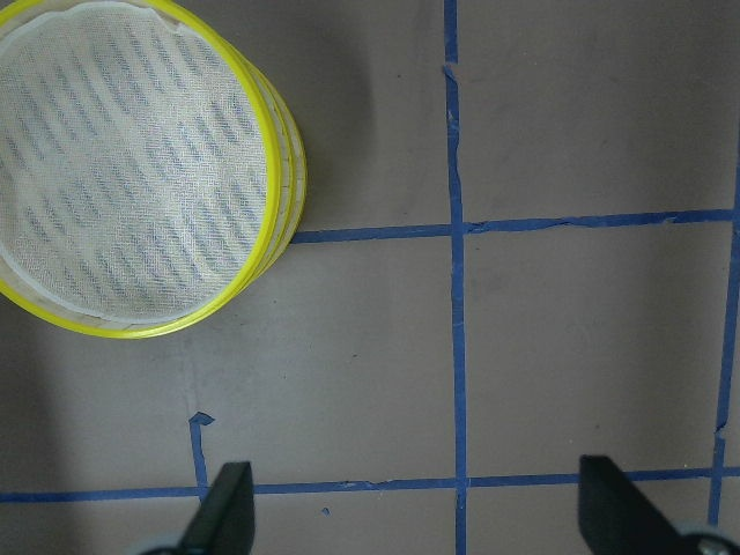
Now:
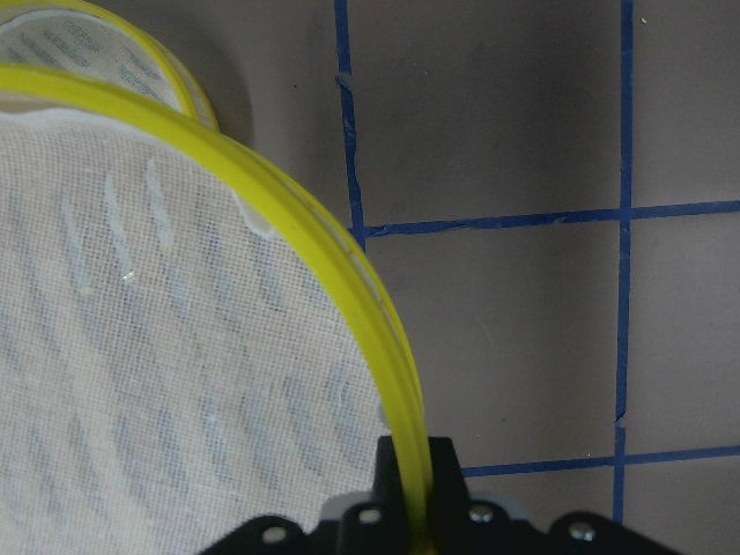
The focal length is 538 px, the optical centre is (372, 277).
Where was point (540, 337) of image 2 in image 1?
[641, 341]
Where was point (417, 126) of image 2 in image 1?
[524, 119]
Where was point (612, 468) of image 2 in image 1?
[708, 480]
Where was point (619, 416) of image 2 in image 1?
[719, 427]
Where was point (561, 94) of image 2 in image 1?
[677, 88]
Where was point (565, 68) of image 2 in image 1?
[683, 61]
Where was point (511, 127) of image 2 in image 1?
[622, 122]
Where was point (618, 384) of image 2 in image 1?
[720, 393]
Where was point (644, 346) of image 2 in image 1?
out of view
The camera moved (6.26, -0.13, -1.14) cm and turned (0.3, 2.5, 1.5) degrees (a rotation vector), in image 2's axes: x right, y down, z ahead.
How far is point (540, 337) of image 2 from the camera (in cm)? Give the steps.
In image 1: (641, 341)
Lens distortion: small
With the camera's turn undone = (641, 341) rotated by (-0.3, -2.5, -1.5) degrees = (614, 336)
Disparity in x = 614 − 540 = 74 px
Pixels from centre = 614 − 372 = 242 px
Depth = (focal length × move right − pixels from centre × move ahead) / disparity = (538 × 6.26 − 242 × (-1.14)) / 74 = (3367.88 − (-275.88)) / 74 = 3643.76 / 74 = 49.2 cm
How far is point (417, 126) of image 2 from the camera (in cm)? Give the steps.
In image 1: (524, 119)
Lens distortion: small
With the camera's turn undone = (524, 119) rotated by (-0.3, -2.5, -1.5) degrees = (495, 120)
Disparity in x = 495 − 417 = 78 px
Pixels from centre = 495 − 372 = 123 px
Depth = (focal length × move right − pixels from centre × move ahead) / disparity = (538 × 6.26 − 123 × (-1.14)) / 78 = (3367.88 − (-140.22)) / 78 = 3508.1 / 78 = 45.0 cm
